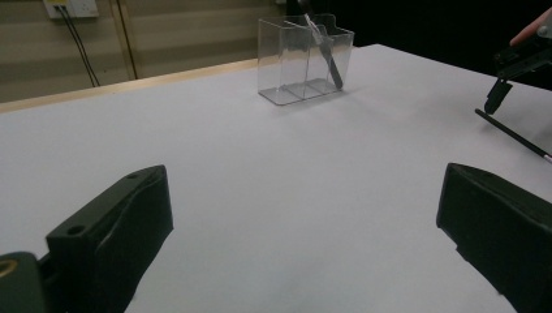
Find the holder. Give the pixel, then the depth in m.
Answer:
(303,59), 0.363 m

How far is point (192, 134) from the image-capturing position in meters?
0.314

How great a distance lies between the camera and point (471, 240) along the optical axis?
7.7 cm

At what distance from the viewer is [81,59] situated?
1218mm

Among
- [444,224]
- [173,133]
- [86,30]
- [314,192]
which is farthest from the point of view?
[86,30]

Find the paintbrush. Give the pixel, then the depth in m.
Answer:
(514, 133), 0.349 m

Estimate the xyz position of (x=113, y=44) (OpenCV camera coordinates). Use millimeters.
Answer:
(-742, -510, 1280)

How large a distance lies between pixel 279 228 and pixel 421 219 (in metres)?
0.117

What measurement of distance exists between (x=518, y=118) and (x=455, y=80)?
0.146 meters

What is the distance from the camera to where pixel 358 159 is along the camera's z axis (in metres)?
0.293

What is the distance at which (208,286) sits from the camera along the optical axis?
17.4 cm

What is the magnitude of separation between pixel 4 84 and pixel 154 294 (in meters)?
1.401

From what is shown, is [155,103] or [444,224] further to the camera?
[155,103]

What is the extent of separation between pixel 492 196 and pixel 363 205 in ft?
0.571

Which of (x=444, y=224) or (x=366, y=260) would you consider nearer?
(x=444, y=224)

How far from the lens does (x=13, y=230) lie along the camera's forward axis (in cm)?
19.9

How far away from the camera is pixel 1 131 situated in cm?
30.0

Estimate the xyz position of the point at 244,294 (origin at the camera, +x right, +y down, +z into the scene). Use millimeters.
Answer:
(-20, 83, 172)

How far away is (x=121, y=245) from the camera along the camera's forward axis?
2.58 inches
